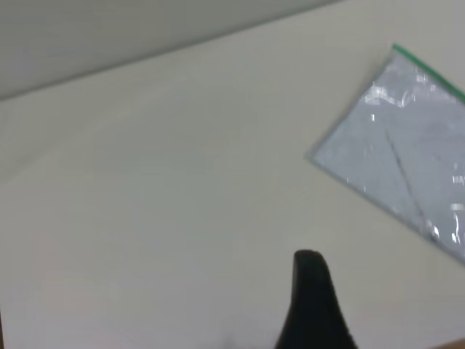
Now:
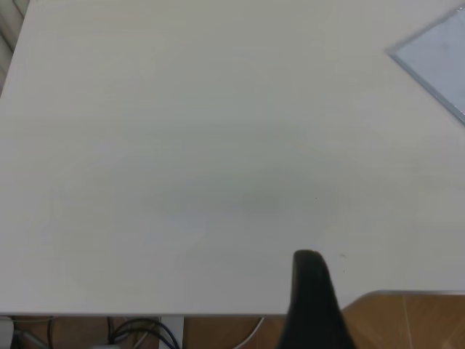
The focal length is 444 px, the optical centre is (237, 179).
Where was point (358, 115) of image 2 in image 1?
[297, 230]
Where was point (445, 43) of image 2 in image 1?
[349, 140]
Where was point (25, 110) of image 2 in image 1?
[24, 314]
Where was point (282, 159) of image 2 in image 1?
[249, 291]
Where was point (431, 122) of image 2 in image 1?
[355, 219]
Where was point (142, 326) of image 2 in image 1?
out of view
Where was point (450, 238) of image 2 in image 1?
[394, 321]
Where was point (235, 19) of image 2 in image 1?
[172, 166]
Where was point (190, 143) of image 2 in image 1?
[171, 300]
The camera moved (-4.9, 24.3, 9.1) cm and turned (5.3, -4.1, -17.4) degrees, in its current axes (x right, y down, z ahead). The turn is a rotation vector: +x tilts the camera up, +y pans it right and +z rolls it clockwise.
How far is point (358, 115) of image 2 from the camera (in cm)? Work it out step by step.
Match in image 1: (297, 230)
Lens distortion: small
With the camera's turn undone = (297, 230) rotated by (-5.3, 4.1, 17.4) degrees = (306, 293)
Disparity in y = 293 - 115 = 178 px
Pixels from centre = 293 - 179 = 114 px
Depth = (focal length * move down - pixels from centre * move ahead) / disparity = (444 * 24.3 - 114 * 9.1) / 178 = (10789.2 - 1037.4) / 178 = 9751.8 / 178 = 54.8 cm
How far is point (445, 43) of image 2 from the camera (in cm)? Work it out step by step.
Match in image 1: (349, 140)
Lens distortion: small
With the camera's turn undone = (349, 140) rotated by (-5.3, 4.1, 17.4) degrees = (383, 221)
Disparity in y = 221 - 43 = 178 px
Pixels from centre = 221 - 179 = 42 px
Depth = (focal length * move down - pixels from centre * move ahead) / disparity = (444 * 24.3 - 42 * 9.1) / 178 = (10789.2 - 382.2) / 178 = 10407 / 178 = 58.5 cm
